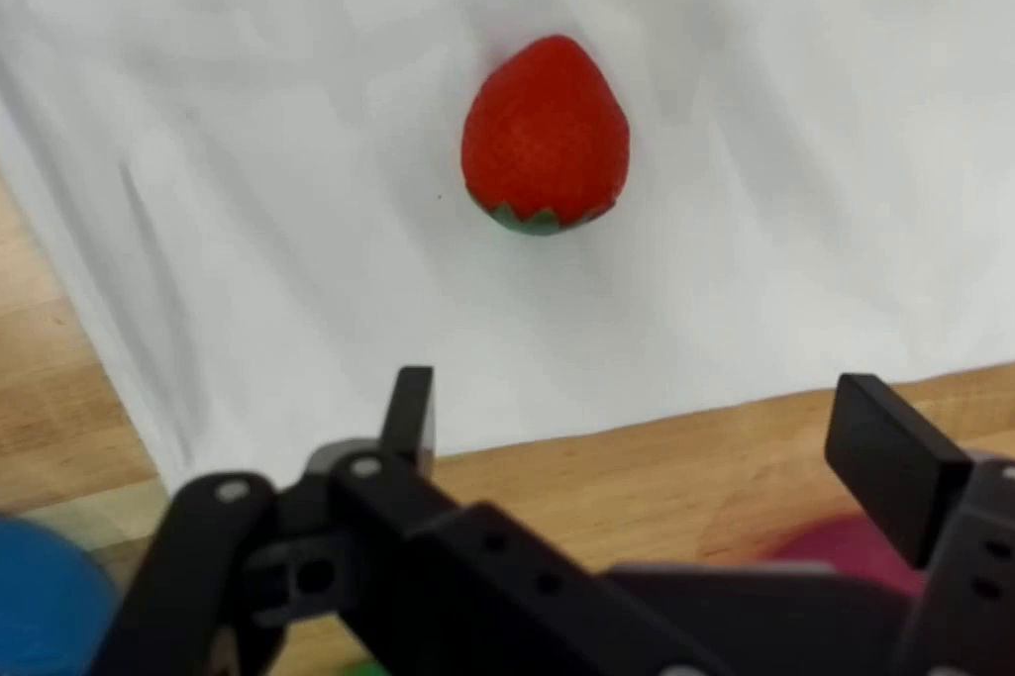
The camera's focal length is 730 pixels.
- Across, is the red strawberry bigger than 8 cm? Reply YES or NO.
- NO
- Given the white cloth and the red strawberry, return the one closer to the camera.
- the red strawberry
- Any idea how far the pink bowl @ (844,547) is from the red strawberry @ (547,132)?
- ~22.3 cm
